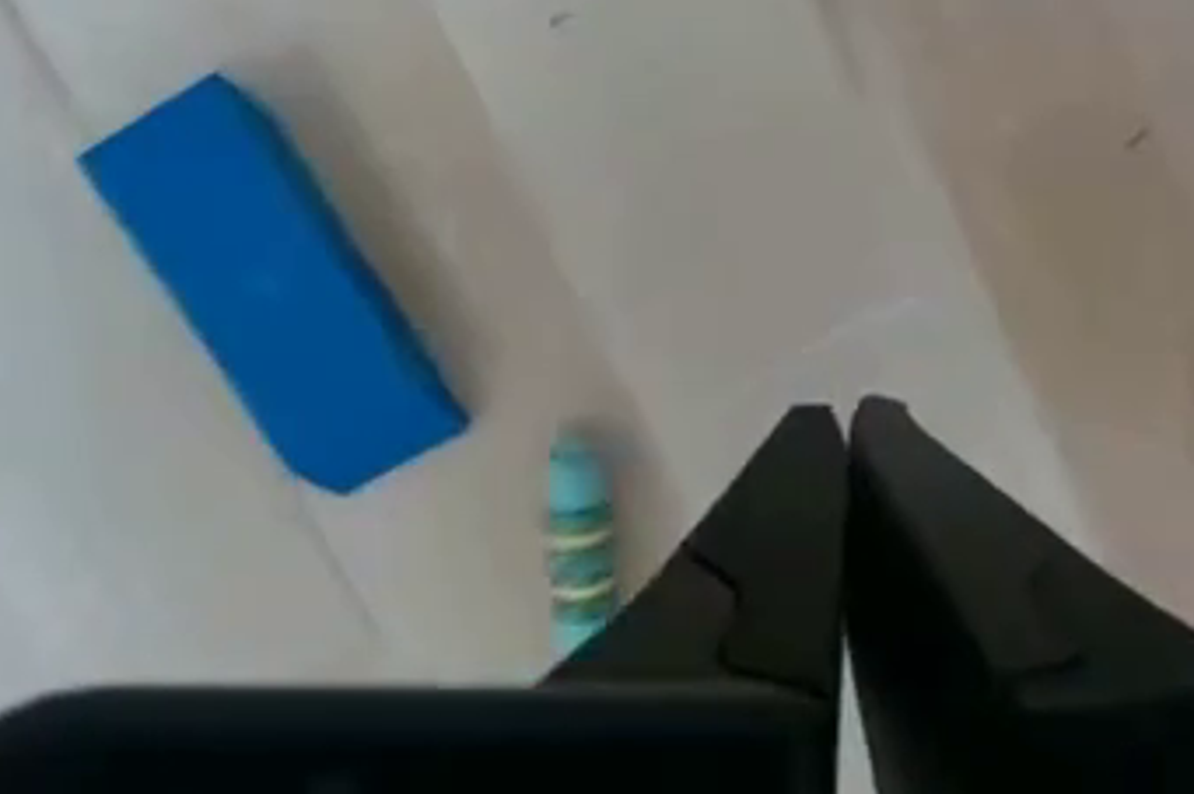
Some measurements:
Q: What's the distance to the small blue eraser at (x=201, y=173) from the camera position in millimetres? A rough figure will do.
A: 128
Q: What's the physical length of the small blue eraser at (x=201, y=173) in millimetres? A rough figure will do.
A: 49
